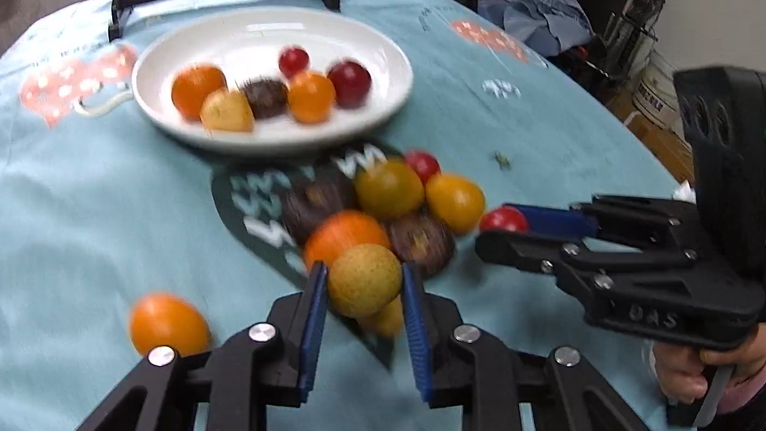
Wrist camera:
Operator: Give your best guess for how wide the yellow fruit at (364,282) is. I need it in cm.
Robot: Around 2.6 cm.
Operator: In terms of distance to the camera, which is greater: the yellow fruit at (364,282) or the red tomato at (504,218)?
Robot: The red tomato.
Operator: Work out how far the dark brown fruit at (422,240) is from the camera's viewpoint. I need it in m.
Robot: Around 0.186 m.
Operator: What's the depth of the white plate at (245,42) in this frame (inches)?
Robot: Around 13.3 in.
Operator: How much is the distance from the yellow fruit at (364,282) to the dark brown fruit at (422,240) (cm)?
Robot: Around 8.4 cm.
